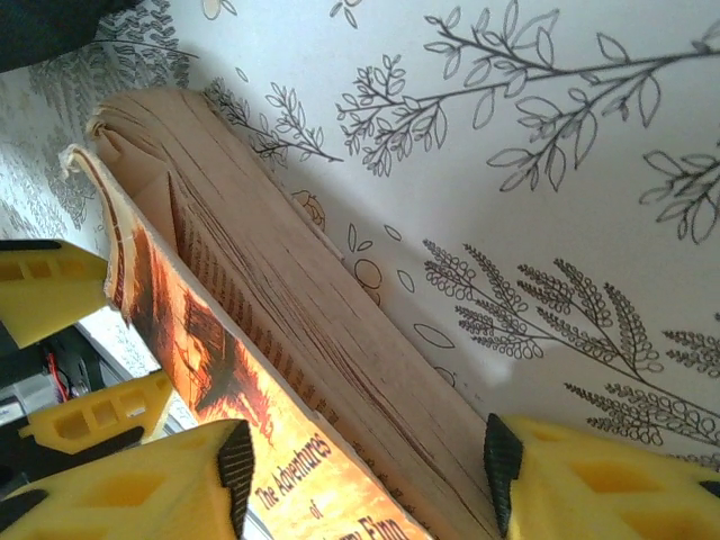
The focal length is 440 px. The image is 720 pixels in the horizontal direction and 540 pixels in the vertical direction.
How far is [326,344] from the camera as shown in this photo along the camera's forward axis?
10.5 cm

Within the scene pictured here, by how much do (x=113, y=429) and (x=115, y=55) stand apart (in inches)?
5.58

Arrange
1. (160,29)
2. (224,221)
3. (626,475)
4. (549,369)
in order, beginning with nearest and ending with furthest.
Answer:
(626,475) < (549,369) < (224,221) < (160,29)

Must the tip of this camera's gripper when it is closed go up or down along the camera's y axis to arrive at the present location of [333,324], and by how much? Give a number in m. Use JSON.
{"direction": "up", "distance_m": 0.022}

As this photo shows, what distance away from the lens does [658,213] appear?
6.9cm

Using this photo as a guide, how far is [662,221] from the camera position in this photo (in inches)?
2.73

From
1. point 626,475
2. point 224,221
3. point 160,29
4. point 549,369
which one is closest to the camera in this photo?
point 626,475

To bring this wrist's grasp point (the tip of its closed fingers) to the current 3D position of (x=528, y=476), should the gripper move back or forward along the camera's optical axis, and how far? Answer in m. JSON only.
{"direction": "back", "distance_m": 0.021}

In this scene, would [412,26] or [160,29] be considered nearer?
[412,26]

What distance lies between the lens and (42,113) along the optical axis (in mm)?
232

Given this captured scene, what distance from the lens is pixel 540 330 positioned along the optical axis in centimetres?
8.9

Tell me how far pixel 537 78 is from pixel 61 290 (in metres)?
0.209

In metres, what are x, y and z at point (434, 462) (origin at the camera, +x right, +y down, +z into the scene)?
(0.016, 0.044, 0.100)

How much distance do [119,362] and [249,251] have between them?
0.223 m

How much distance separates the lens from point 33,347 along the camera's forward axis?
34.4 centimetres

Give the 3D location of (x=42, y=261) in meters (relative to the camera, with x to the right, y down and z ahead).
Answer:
(-0.142, -0.004, 0.192)

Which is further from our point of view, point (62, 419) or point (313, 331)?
point (62, 419)

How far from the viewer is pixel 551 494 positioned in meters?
0.063

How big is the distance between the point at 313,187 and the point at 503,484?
0.271ft

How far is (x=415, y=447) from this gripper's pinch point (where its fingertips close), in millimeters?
14

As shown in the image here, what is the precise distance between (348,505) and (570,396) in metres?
0.057

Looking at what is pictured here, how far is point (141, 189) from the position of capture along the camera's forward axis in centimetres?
11.5

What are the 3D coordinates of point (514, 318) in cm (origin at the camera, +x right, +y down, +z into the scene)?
(3.2, 1.0, 9.2)

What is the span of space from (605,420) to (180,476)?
7.8 cm

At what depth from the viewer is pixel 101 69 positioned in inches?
6.85

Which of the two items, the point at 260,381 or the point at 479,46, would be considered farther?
the point at 260,381

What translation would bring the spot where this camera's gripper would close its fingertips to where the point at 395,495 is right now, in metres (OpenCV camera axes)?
(0.006, 0.014, 0.002)
